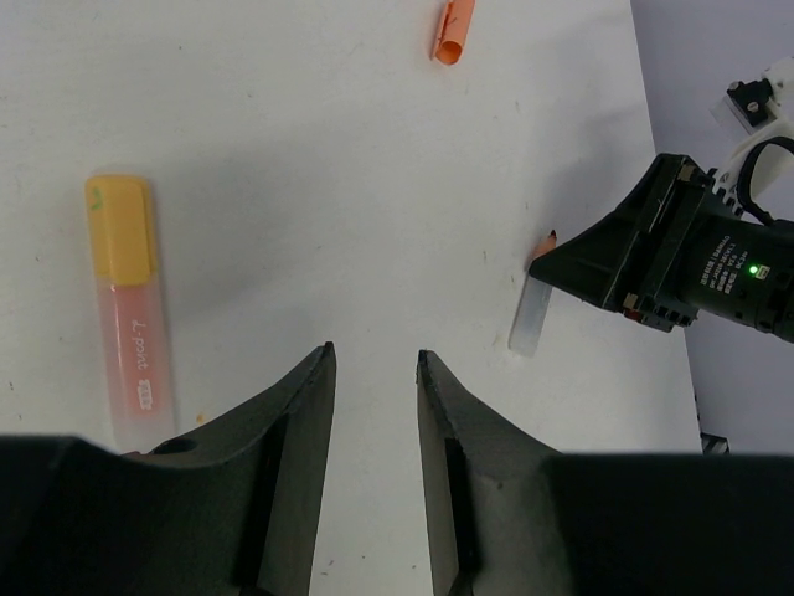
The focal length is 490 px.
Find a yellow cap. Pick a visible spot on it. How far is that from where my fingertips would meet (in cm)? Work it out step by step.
Where the fingertips would meet: at (375, 359), depth ≈ 14.9 cm
Yellow cap: at (117, 199), depth ≈ 19.2 cm
Forward = object depth − fingertip depth = 19.2 − 14.9 = 4.3 cm
Right of the fingertips ≈ -10.5 cm
Down from the fingertips ≈ -5.8 cm
Straight-line distance = √(forward² + right² + down²) = √(4.3² + (-10.5)² + (-5.8)²) = 12.7 cm
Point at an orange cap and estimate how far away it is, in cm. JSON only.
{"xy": [455, 18], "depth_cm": 29.8}
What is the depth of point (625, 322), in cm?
48.0
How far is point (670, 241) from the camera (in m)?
0.281
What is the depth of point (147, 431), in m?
0.216
